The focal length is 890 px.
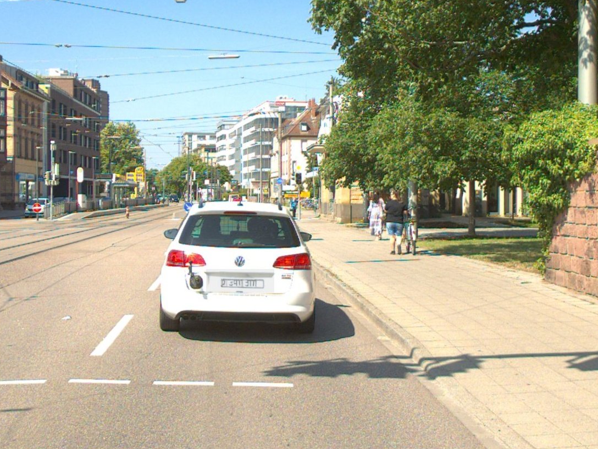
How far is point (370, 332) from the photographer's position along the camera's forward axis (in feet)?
33.2

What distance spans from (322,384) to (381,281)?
7.79m

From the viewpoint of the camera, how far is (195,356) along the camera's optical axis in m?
8.36

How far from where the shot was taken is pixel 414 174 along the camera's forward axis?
30304mm

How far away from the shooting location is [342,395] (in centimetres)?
692

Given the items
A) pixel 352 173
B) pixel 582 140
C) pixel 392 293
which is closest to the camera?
pixel 582 140

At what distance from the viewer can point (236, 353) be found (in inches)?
342

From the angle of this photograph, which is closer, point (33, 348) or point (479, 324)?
point (33, 348)

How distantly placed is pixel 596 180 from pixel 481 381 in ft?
17.8

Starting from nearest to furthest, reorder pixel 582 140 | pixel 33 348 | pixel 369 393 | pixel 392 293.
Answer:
pixel 369 393, pixel 33 348, pixel 582 140, pixel 392 293

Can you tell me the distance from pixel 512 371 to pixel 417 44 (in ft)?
44.0

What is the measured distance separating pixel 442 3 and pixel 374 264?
207 inches

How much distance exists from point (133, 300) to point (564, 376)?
693 centimetres

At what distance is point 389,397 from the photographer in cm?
684

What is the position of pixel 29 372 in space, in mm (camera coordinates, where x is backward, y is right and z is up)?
(-7460, -2279, -1191)

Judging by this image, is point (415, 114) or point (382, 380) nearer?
point (382, 380)

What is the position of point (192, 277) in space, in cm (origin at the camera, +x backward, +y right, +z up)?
(-903, -109, -52)

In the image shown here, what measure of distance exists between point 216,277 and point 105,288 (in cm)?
633

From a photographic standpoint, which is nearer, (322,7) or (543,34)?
(322,7)

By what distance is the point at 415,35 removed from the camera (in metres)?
19.9

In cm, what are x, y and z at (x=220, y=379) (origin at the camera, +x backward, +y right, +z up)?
(-748, -66, -124)

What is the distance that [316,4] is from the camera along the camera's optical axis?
1846cm

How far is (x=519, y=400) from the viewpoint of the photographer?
6.71m
